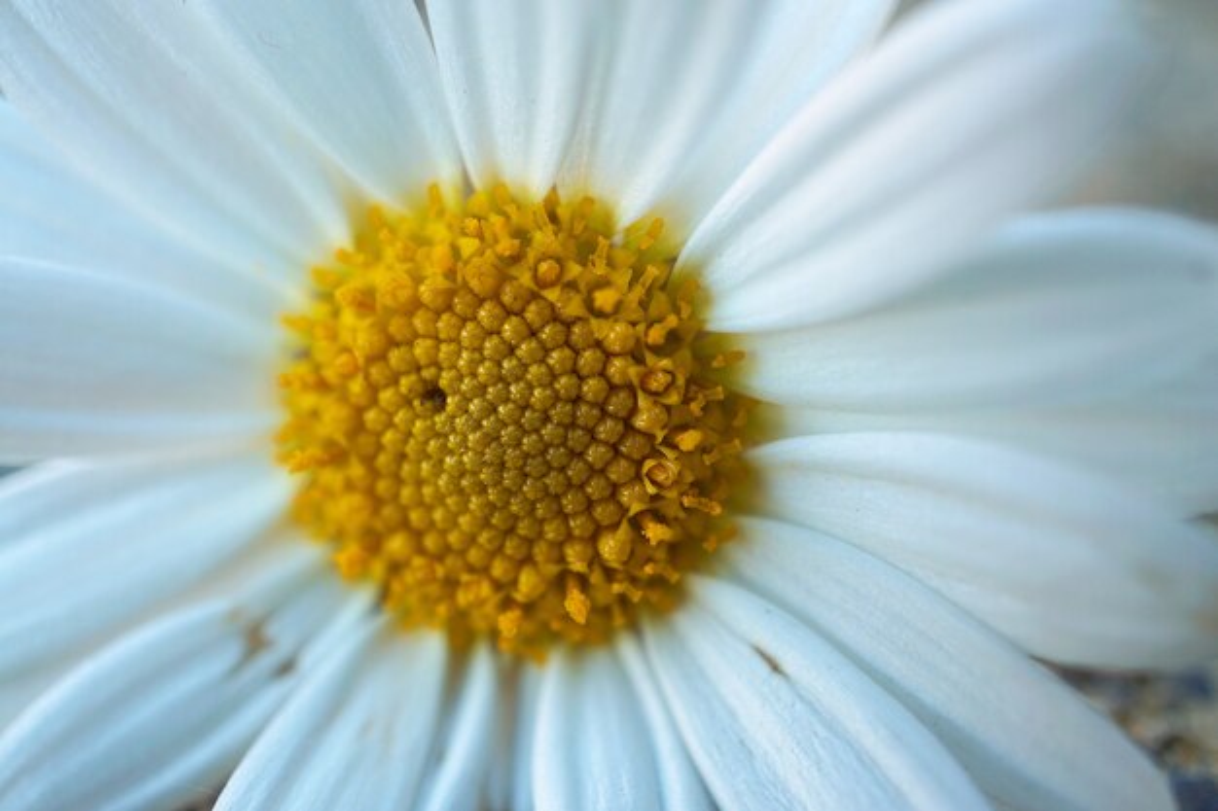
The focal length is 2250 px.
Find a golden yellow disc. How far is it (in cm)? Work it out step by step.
Location: (508, 417)
Endpoints: (357, 242), (672, 603)
Size in the image = sqrt((672 - 357)**2 + (603 - 242)**2) = 479 px
Real size ~ 1.5 cm
Distance from the camera = focal length * real size / size in the image = 2250 * 1.5 / 479 = 7.0 cm
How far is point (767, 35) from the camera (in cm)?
6.4
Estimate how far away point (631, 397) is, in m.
0.069
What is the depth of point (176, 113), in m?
0.071
